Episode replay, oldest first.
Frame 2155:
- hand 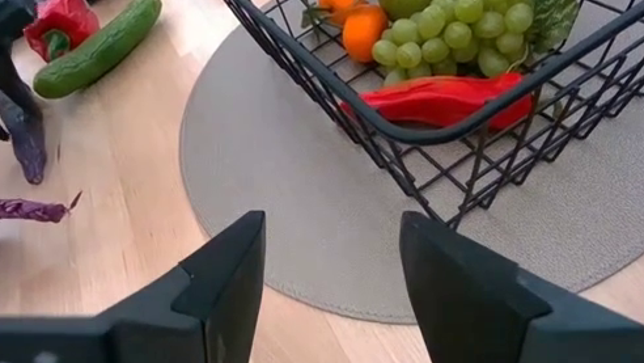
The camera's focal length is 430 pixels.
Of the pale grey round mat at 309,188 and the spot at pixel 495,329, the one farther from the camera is the pale grey round mat at 309,188.
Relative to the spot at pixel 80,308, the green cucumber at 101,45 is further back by 147 mm.
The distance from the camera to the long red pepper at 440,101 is 270 mm.
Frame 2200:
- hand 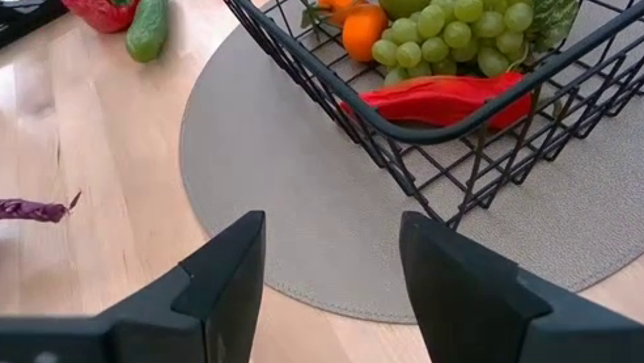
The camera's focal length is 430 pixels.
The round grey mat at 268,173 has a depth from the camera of 312 mm.
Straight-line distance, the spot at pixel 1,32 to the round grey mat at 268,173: 518 mm.
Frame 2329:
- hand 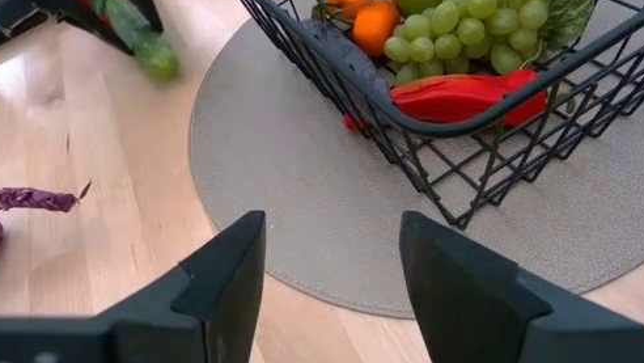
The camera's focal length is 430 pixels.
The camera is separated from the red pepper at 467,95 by 267 mm.
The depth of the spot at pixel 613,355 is 45 mm.
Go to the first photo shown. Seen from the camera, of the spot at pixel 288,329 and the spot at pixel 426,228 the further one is the spot at pixel 288,329.
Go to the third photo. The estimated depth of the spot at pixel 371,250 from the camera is 258 mm.
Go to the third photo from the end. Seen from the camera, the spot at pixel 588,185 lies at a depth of 254 mm.
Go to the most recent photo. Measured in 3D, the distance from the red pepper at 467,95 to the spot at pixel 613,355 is 240 mm.
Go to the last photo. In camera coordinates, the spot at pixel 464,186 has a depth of 269 mm.
